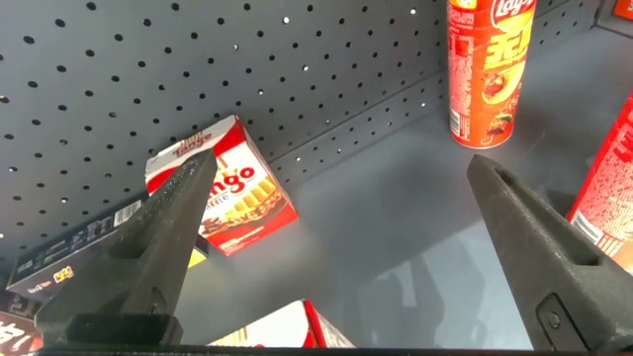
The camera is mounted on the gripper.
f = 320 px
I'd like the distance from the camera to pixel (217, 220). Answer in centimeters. I'd estimate 33.1 centimeters.
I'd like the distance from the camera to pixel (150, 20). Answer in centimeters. I'd estimate 24.6 centimeters.
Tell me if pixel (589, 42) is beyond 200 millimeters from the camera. Yes.
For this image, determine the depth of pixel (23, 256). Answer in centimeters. 33.5 centimeters.
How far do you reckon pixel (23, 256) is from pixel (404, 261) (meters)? About 0.394 meters apart.
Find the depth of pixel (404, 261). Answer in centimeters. 31.5 centimeters.
